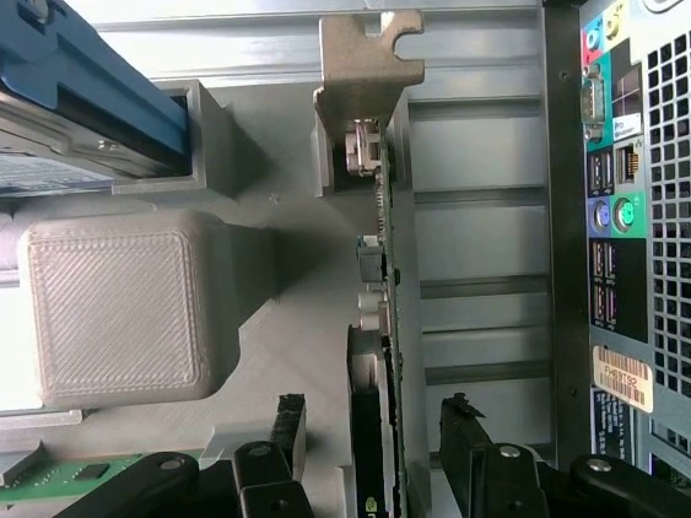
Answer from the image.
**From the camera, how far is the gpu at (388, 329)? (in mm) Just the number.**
135

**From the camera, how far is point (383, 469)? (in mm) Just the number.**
138

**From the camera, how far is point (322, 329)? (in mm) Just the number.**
213

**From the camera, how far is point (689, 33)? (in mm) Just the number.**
140

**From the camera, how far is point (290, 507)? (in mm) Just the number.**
84

